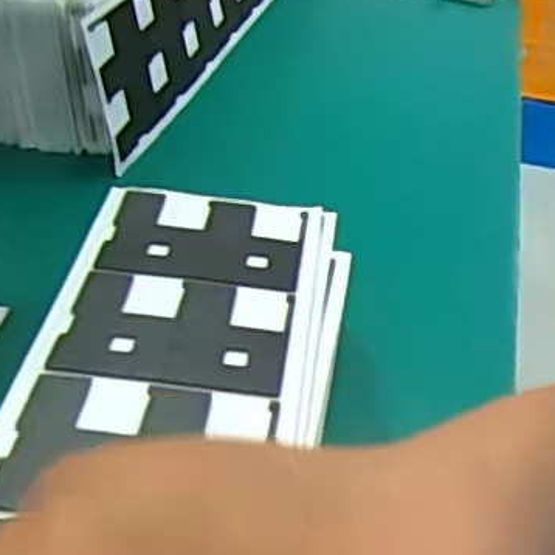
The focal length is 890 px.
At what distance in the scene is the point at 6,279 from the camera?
1.199ft

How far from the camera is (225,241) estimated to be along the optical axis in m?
0.32

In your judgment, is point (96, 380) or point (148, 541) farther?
point (96, 380)

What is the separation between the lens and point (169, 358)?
0.890 ft

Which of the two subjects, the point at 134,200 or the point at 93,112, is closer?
the point at 134,200

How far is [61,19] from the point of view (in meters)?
0.40

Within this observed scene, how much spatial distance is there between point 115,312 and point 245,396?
0.05 metres

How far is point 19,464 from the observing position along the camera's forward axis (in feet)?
0.78

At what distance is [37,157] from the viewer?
44.1 centimetres

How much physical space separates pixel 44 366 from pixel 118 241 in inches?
2.51

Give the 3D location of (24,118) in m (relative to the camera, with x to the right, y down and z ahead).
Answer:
(-0.124, -0.078, 0.437)

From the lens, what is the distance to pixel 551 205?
1.75 m

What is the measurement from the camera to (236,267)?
30.7 centimetres

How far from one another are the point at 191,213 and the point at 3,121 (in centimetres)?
15.7

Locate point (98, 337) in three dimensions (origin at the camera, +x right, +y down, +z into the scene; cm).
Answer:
(-5.4, 1.8, 27.6)

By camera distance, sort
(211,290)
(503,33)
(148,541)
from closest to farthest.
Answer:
(148,541) → (211,290) → (503,33)

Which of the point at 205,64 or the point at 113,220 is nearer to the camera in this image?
the point at 113,220

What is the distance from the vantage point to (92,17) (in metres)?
0.39

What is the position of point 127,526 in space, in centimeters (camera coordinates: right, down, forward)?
(-2.1, 3.5, 13.0)

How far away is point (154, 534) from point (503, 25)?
59.1 cm

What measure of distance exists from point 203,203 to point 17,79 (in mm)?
146

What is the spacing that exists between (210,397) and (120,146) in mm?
204

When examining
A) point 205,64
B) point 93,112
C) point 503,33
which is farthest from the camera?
point 503,33
